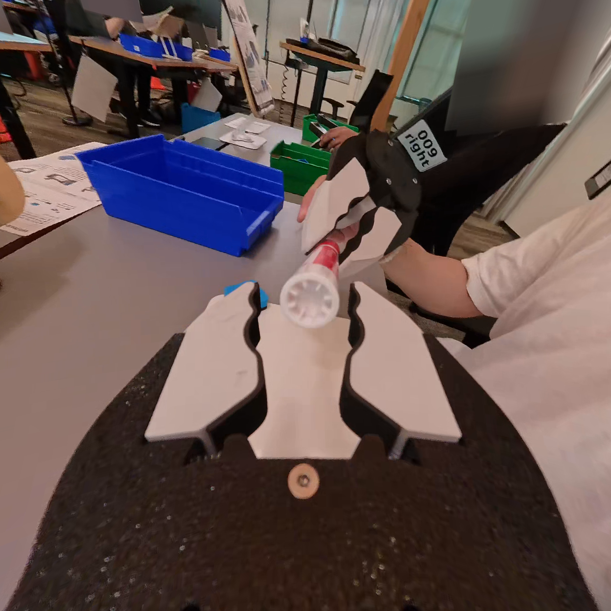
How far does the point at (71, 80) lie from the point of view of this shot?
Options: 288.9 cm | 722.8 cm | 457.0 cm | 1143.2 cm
288.9 cm
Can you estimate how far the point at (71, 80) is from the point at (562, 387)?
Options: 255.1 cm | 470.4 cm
470.4 cm
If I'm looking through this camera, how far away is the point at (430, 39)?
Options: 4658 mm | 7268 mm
4658 mm
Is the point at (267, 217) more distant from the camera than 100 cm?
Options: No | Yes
No
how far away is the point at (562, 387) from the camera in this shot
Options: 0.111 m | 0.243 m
0.243 m
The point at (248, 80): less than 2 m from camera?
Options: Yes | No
Yes
